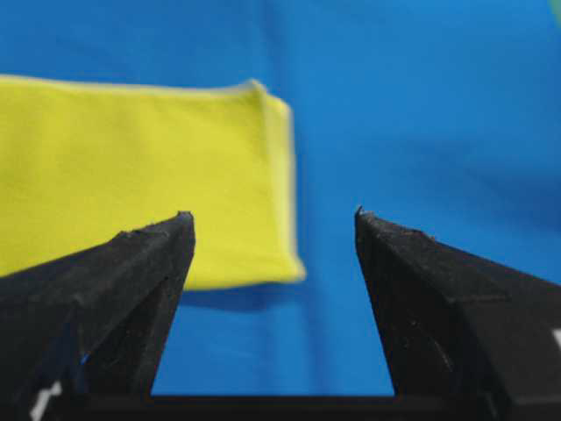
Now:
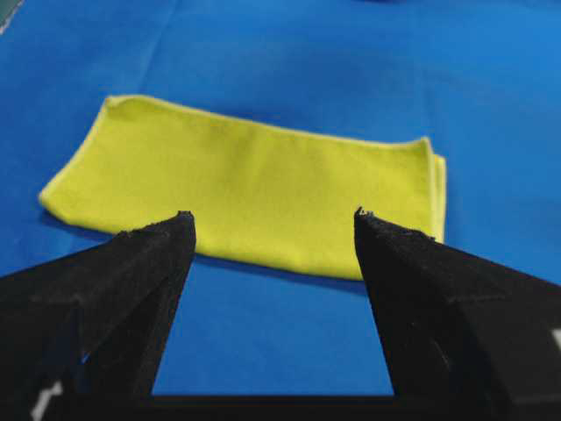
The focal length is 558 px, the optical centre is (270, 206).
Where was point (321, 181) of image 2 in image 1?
[133, 161]
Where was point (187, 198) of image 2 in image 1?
out of view
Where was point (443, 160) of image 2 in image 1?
[286, 107]
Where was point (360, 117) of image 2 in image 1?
[182, 52]
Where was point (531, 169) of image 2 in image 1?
[394, 103]
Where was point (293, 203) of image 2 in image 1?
[98, 200]
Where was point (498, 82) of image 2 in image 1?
out of view
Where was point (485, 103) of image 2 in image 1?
[337, 13]
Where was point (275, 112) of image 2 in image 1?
[67, 57]
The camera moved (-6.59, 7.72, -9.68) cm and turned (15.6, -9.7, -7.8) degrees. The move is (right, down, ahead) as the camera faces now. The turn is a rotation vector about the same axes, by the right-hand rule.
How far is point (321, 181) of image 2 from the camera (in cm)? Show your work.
Same point in image 1: (133, 161)
Lens distortion: small
Without the rotation = (133, 161) rotated by (-15.6, 9.7, 7.8) degrees = (226, 302)
Parallax in y = 302 - 181 = 121 px
Pixels from centre = 302 - 206 = 96 px
Depth = (focal length × move down - pixels from centre × move ahead) / parallax = (558 × 7.72 - 96 × (-9.68)) / 121 = (4307.76 - (-929.28)) / 121 = 5237.04 / 121 = 43.3 cm
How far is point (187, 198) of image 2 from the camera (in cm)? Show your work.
Same point in image 1: out of view, so can't triangulate
Depth by eye ≈ 42.4 cm
